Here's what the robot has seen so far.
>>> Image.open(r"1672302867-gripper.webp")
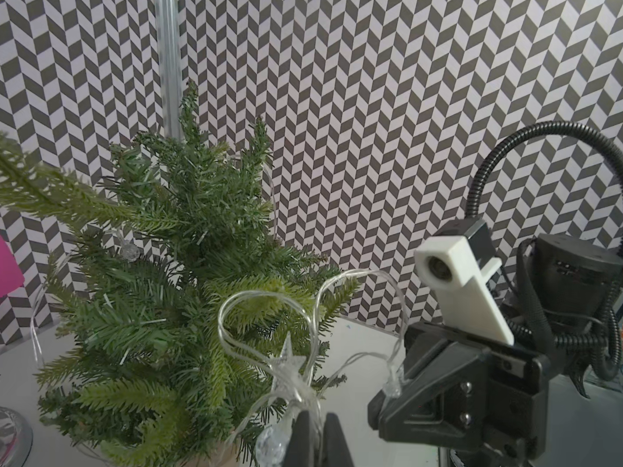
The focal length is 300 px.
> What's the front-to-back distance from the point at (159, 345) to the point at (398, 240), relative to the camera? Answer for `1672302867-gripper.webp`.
by 48.6 cm
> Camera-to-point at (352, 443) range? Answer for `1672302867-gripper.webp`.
Somewhere near 42.2 cm.
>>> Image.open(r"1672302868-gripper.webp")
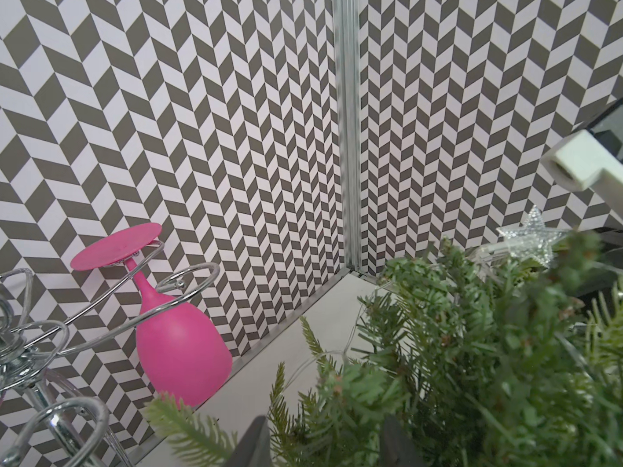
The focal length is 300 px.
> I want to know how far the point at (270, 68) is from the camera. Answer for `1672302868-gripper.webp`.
44.6 cm from the camera.
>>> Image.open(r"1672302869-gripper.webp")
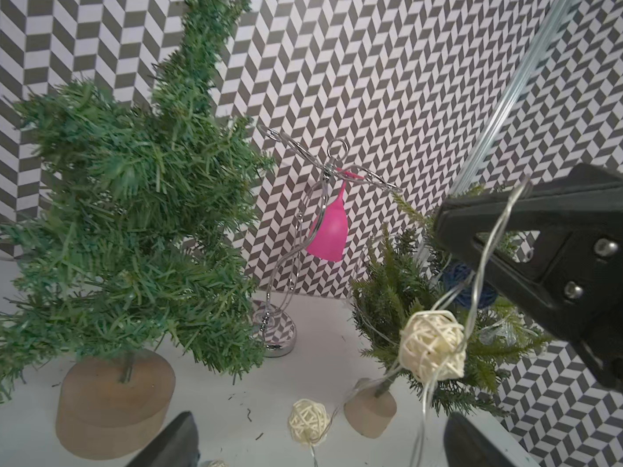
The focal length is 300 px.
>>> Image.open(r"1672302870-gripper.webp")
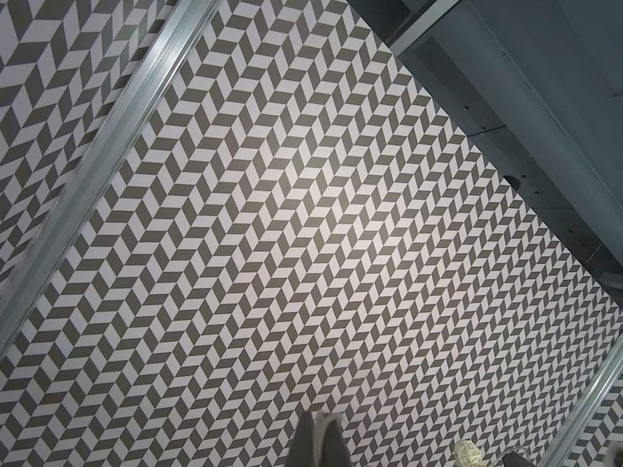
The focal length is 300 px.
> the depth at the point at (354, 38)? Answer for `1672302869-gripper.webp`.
Looks like 60.5 cm.
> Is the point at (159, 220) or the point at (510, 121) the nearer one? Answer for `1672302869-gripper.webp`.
I'd say the point at (159, 220).
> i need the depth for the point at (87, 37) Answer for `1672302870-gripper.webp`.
Roughly 27.8 cm.
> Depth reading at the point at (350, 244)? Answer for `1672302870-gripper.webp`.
Somewhere near 57.3 cm.
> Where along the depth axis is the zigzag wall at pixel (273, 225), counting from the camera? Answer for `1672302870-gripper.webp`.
Somewhere near 52.7 cm.
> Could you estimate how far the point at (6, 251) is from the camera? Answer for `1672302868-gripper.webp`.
Depth: 28.1 cm.
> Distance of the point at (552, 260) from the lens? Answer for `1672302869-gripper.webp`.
I'd estimate 14.8 cm.
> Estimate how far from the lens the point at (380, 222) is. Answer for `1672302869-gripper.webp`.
About 86.5 cm from the camera.
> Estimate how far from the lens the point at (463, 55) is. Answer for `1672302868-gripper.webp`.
It's about 45.3 cm away.
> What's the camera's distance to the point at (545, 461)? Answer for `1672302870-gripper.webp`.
81.3 cm or so.
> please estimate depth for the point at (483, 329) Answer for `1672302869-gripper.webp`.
Somewhere near 35.3 cm.
